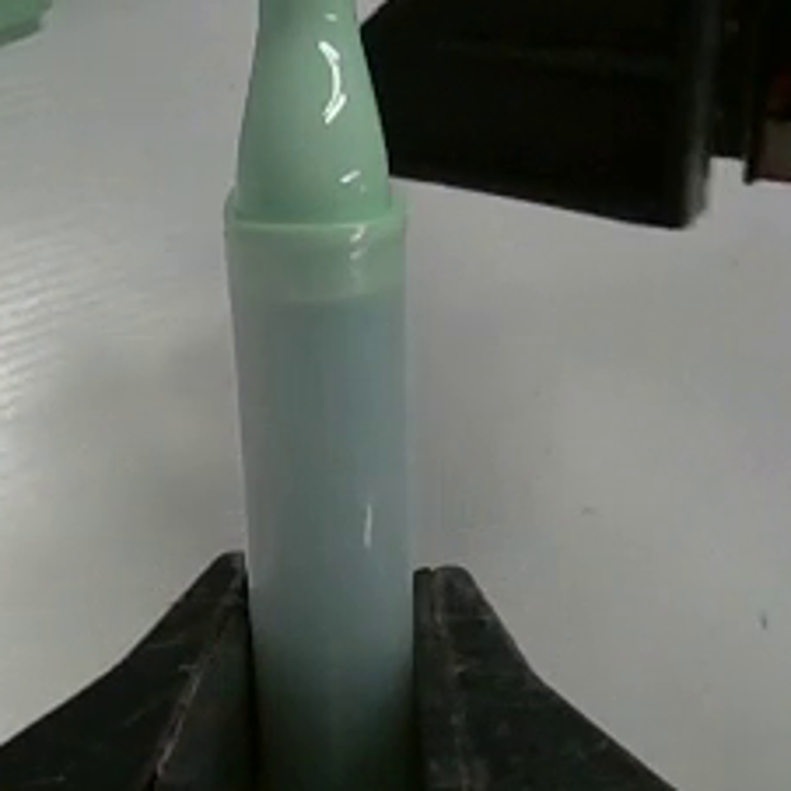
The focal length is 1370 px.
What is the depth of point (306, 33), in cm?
10.0
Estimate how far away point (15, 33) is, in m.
0.348
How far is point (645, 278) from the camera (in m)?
0.433
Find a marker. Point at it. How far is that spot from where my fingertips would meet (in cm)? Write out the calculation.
Where the fingertips would meet: pixel (345, 588), depth ~ 14.9 cm
Marker: pixel (313, 211), depth ~ 10.0 cm
Ahead = object depth - fingertip depth = 10.0 - 14.9 = -4.9 cm
Right of the fingertips ~ 0.0 cm
Down from the fingertips ~ -3.3 cm
Distance = sqrt(ahead**2 + right**2 + down**2) = sqrt((-4.9)**2 + 0.0**2 + (-3.3)**2) = 5.9 cm
